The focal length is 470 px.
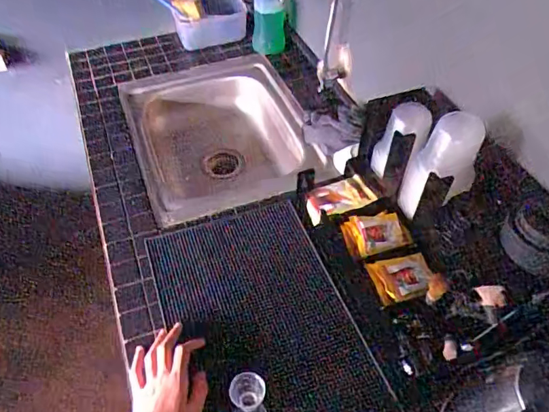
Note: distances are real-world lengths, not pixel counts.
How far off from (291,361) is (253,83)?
2.445ft

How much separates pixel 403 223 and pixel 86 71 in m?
0.930

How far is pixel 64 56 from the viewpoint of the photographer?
1157 millimetres

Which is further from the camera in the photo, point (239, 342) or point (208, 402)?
point (239, 342)

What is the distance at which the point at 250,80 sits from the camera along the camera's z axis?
3.988ft

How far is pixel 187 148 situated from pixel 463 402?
33.77 inches

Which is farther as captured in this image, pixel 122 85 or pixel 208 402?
pixel 122 85

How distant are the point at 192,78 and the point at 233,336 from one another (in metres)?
0.733

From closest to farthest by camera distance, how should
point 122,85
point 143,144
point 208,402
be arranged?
1. point 208,402
2. point 143,144
3. point 122,85

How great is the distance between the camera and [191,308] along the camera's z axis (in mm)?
765

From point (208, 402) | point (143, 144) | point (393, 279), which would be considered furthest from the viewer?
point (143, 144)

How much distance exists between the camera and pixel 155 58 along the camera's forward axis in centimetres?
120.7

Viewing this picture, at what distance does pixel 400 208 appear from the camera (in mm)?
781

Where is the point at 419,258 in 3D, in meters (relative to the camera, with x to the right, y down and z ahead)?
(0.221, 0.080, 0.728)

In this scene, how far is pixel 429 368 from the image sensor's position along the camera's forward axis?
2.080 feet

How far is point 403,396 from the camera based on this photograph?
25.12 inches

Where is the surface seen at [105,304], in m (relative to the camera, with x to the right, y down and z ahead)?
(-0.280, 0.164, 0.760)

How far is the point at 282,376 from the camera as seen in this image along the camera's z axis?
0.687 m

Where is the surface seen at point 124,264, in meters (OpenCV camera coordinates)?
(-0.267, 0.104, 0.813)

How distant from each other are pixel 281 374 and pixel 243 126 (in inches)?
27.20

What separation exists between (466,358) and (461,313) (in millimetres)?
56

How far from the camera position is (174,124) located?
122.1 cm

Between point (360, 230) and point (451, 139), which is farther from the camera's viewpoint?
point (360, 230)
